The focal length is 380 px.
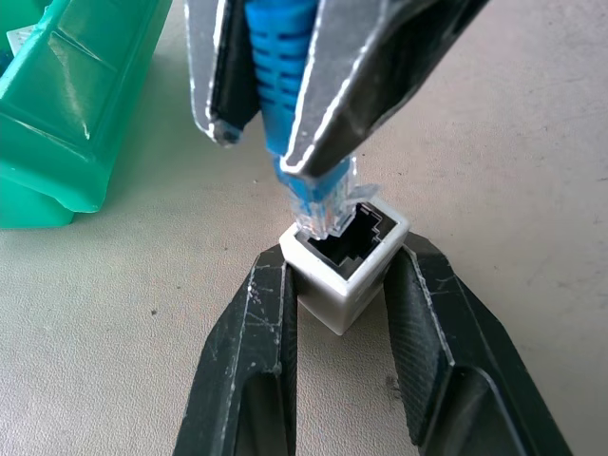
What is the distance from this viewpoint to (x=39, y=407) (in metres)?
0.087

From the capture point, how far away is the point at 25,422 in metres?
0.086

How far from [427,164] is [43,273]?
119 millimetres

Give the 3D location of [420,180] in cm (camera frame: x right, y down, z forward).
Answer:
(3.5, -1.5, 11.5)

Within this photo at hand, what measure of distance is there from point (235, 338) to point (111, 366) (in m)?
0.046

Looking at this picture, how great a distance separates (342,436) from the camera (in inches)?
3.04

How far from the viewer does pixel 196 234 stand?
0.361 ft

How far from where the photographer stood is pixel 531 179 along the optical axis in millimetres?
112

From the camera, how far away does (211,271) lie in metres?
0.103

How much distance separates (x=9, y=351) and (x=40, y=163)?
52 millimetres

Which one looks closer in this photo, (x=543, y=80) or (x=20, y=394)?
(x=20, y=394)

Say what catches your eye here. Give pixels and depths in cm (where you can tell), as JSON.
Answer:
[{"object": "blue cable", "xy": [279, 66]}, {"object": "white coupler", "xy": [343, 259], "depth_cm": 7.9}]

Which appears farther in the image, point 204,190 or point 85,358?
point 204,190

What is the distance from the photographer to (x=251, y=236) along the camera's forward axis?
108 millimetres

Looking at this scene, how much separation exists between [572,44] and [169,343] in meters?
0.180

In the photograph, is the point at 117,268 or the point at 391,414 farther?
the point at 117,268

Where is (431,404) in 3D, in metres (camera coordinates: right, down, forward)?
(0.023, 0.032, 0.067)

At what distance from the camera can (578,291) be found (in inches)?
3.63
